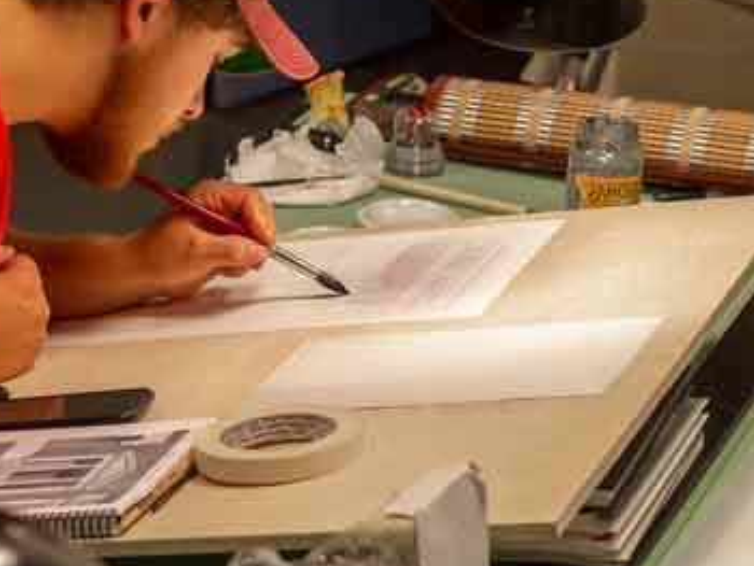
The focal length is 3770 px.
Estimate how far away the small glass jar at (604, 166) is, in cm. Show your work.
Endpoints: (602, 111), (602, 208)
Real span ≈ 9.1 cm
Apparent span = 208 - 111 = 97 px
Depth = focal length · real span / apparent span = 3770 · 9.1 / 97 = 353.7 cm
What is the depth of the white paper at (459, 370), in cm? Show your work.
Endpoints: (269, 375), (637, 354)
Real span ≈ 28.6 cm
Apparent span = √((637 - 269)² + (375 - 354)²) = 369 px
Depth = focal length · real span / apparent span = 3770 · 28.6 / 369 = 292.2 cm
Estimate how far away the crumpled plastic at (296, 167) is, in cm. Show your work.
Endpoints: (225, 175), (385, 151)
Real span ≈ 16.1 cm
Apparent span = √((385 - 225)² + (175 - 151)²) = 162 px
Depth = focal length · real span / apparent span = 3770 · 16.1 / 162 = 374.7 cm
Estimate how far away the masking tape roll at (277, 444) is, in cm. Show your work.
Endpoints: (192, 451), (360, 442)
Real span ≈ 12.2 cm
Apparent span = √((360 - 192)² + (451 - 442)²) = 168 px
Depth = focal length · real span / apparent span = 3770 · 12.2 / 168 = 273.8 cm
